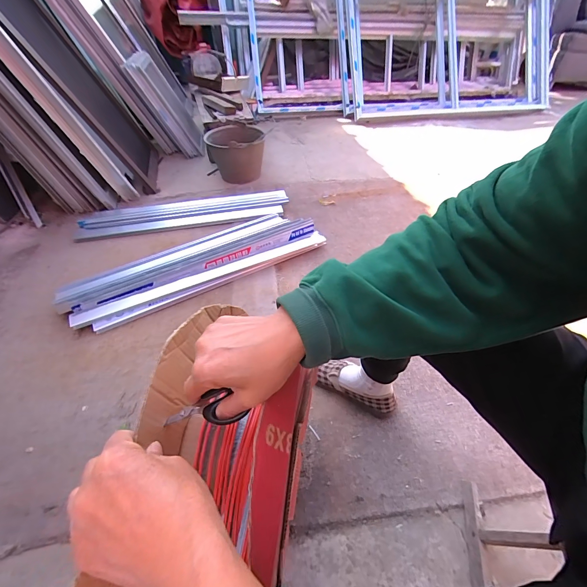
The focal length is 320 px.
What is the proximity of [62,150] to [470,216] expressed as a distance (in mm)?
1616

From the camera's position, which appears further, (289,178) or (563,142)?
(289,178)

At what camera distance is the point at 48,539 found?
60.2 cm

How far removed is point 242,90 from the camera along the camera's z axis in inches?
88.76

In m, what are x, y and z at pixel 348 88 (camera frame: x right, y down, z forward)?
(0.421, -1.583, 2.439)

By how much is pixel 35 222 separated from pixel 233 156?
0.93m

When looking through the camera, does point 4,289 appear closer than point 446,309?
No

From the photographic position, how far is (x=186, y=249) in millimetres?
1153

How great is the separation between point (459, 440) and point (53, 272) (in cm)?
141.7

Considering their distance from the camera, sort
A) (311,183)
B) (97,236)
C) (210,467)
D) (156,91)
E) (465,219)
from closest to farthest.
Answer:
(465,219) → (210,467) → (97,236) → (311,183) → (156,91)

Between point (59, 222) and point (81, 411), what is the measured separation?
1002 mm

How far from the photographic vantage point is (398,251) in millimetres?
320

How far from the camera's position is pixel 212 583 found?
179 millimetres

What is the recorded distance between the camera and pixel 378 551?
59.1 cm

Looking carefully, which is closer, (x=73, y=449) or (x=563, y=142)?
(x=563, y=142)

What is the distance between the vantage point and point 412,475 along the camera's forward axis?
0.67 m

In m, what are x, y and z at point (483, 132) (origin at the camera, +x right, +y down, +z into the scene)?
(1.299, -1.101, 2.161)

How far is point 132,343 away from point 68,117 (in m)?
1.05

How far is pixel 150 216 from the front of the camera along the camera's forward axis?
4.570ft

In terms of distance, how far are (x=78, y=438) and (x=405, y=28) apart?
293.9 cm

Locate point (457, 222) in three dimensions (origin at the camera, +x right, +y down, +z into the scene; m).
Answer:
(0.162, -0.070, 0.313)

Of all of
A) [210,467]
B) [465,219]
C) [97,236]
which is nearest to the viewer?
[465,219]

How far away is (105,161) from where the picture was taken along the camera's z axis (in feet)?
4.77
